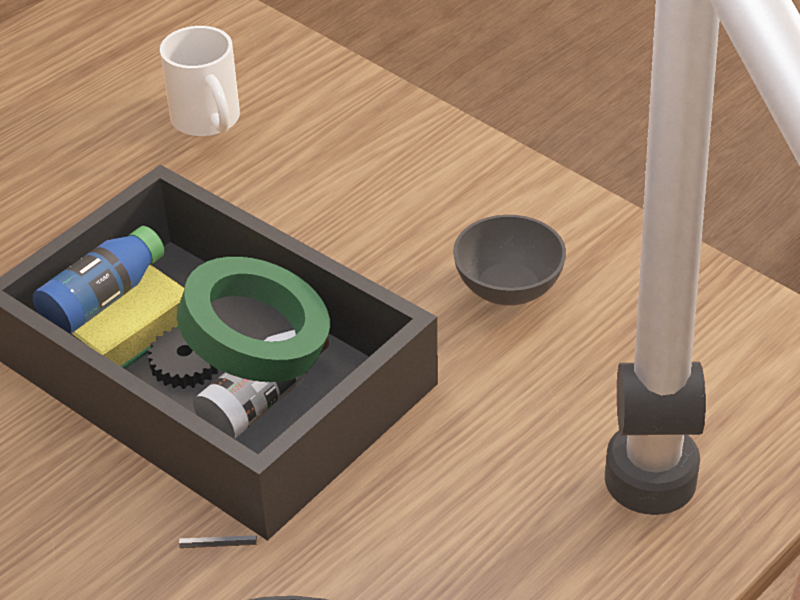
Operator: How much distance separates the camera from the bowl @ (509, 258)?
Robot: 1.44 m
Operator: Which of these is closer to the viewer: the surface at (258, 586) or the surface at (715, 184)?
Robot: The surface at (258, 586)
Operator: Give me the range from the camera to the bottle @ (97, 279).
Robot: 1.33 m
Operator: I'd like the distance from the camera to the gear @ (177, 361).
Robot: 1.34 m
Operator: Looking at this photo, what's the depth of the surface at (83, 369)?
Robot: 1.27 m
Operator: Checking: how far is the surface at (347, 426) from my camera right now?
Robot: 1.25 m
